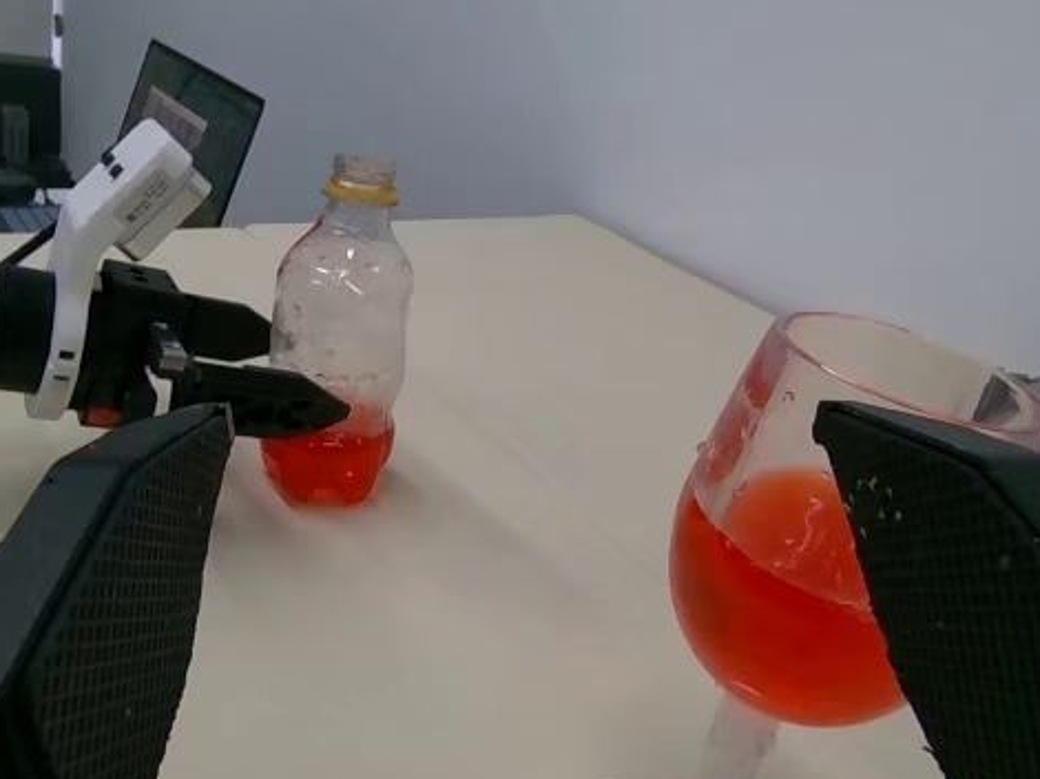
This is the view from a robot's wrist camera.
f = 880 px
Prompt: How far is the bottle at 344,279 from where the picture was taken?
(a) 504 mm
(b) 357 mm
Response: (b) 357 mm

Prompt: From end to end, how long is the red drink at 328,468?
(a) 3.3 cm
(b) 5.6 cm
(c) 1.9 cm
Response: (b) 5.6 cm

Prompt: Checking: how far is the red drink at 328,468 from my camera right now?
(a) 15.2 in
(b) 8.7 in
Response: (a) 15.2 in

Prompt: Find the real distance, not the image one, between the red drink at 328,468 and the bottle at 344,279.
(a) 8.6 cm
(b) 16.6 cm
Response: (a) 8.6 cm

